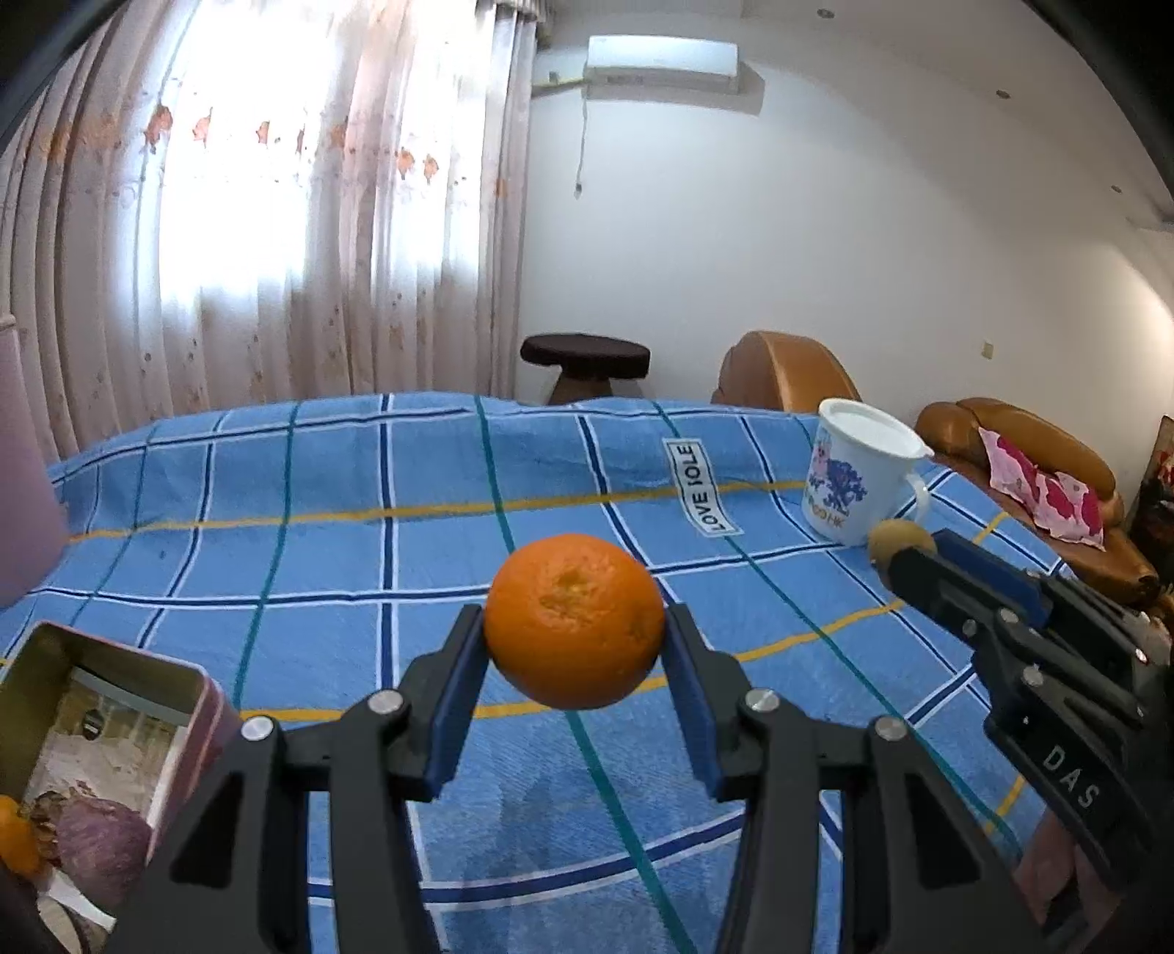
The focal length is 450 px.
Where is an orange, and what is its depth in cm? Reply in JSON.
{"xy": [572, 610], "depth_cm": 9.8}
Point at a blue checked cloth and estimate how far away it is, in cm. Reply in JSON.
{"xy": [295, 551], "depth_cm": 24.6}
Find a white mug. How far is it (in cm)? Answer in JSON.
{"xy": [866, 455], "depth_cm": 27.5}
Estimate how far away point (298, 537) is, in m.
0.258
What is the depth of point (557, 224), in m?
2.119
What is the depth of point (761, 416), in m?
0.399
